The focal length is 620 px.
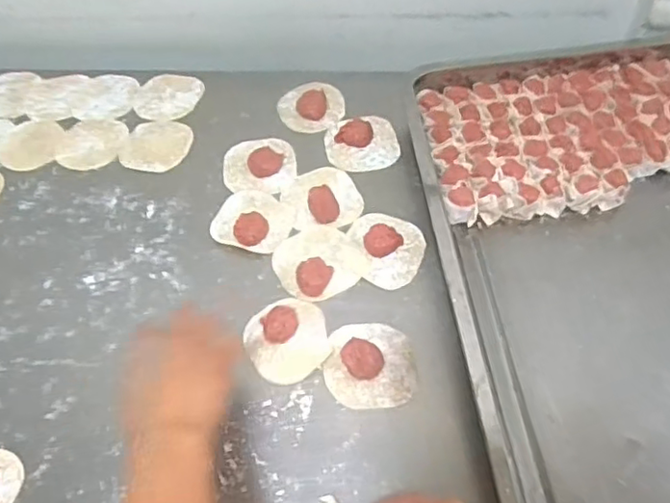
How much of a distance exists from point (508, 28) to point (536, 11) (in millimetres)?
37

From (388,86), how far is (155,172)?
0.943ft

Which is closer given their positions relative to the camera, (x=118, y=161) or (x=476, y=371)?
(x=476, y=371)

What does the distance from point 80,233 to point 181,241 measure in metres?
0.115

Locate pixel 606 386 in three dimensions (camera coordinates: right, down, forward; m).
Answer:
(0.235, 0.117, 0.532)

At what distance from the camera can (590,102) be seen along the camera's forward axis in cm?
67.8

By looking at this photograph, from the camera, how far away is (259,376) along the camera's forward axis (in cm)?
55.4

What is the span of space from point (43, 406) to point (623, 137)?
0.624 metres

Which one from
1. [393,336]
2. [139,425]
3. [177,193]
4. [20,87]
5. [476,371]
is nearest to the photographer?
[139,425]

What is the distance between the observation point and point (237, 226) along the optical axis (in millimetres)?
629

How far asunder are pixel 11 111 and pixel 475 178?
575mm

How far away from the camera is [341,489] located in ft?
1.639

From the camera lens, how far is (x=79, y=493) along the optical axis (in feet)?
1.674

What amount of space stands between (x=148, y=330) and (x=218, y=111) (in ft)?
1.191

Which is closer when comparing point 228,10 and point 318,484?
point 318,484

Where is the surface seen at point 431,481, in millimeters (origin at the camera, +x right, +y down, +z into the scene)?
(78, 184, 494)

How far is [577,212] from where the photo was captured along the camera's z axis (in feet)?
2.073

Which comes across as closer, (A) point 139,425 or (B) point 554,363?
(A) point 139,425

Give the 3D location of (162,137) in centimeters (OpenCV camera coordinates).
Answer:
(-20.4, -13.5, 72.7)

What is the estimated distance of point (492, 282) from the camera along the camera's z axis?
59.2 cm

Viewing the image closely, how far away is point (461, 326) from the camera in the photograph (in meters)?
0.523

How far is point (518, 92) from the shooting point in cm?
69.0

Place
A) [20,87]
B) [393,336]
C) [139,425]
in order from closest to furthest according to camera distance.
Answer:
1. [139,425]
2. [393,336]
3. [20,87]
